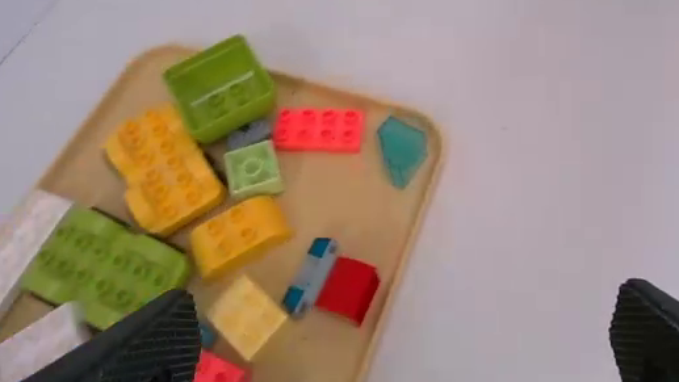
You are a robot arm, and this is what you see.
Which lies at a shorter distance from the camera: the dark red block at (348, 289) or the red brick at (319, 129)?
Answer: The dark red block is closer.
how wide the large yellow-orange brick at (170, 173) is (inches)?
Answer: Around 2.2 in, I'd say.
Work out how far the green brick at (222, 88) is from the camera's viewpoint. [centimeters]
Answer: 38.6 cm or so.
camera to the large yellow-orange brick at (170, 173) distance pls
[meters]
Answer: That's 0.349 m.
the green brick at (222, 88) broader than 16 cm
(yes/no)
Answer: No.
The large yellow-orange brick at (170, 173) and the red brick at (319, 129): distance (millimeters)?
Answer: Looks like 106 mm.
